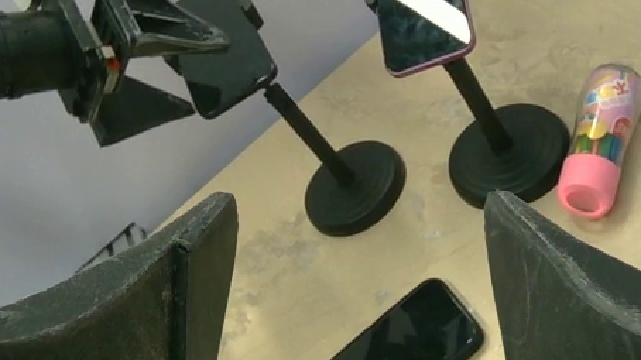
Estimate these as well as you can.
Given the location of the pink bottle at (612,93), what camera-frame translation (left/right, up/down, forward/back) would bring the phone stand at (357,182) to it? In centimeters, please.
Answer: 20.4cm right, 7.9cm up, 12.6cm back.
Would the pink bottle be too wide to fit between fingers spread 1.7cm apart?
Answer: Yes.
